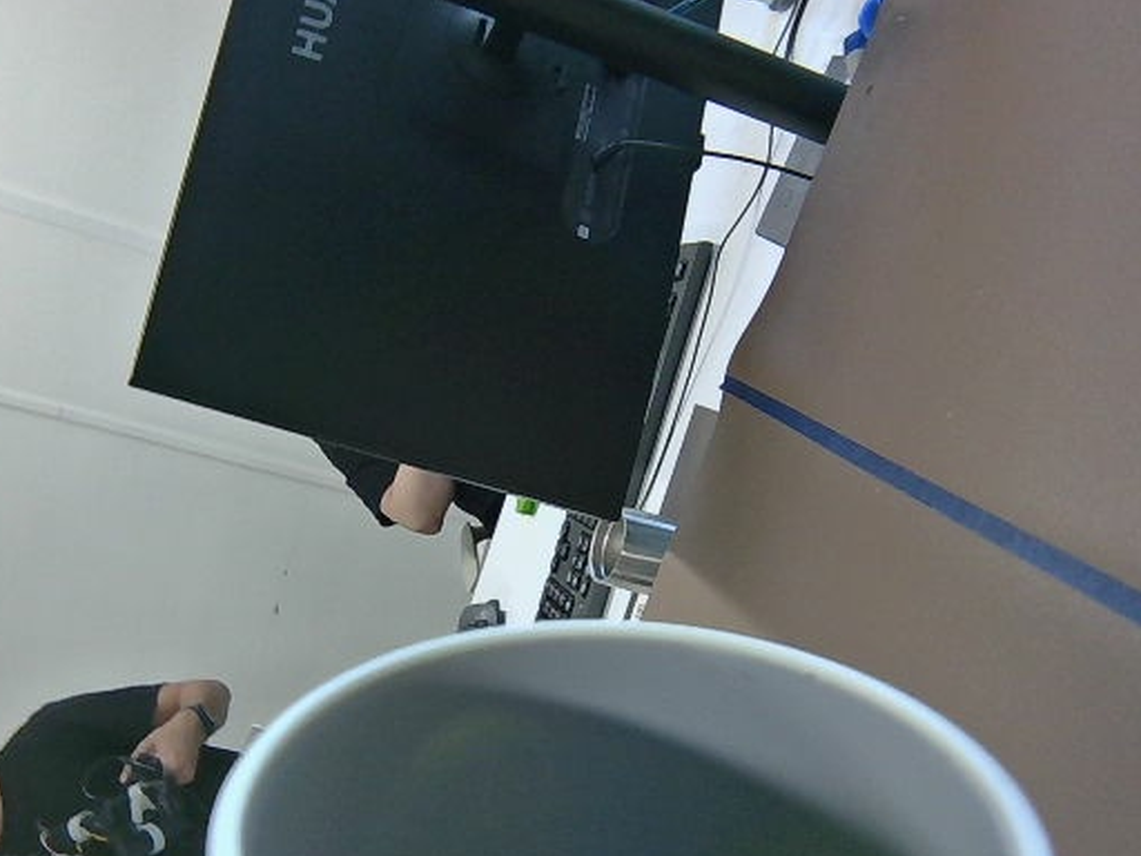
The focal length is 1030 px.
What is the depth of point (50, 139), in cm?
222.2
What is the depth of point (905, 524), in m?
0.463
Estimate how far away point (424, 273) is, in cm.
63.3
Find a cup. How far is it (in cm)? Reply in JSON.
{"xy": [469, 841], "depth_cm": 14.9}
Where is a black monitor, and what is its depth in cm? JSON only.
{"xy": [420, 261], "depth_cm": 63.2}
